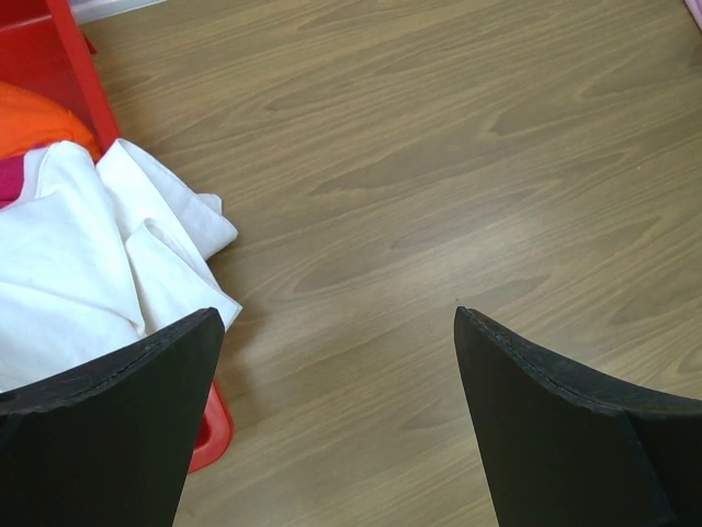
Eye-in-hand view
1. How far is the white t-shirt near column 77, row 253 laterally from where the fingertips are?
left 16 centimeters
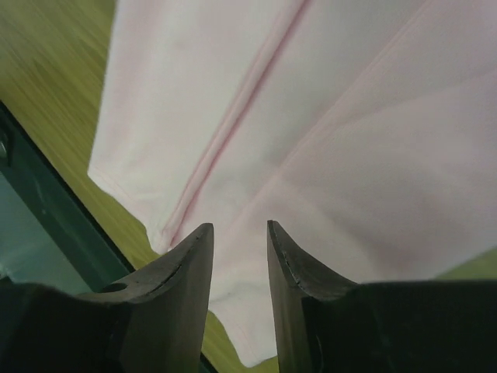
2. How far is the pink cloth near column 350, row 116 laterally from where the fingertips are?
right 5 centimeters
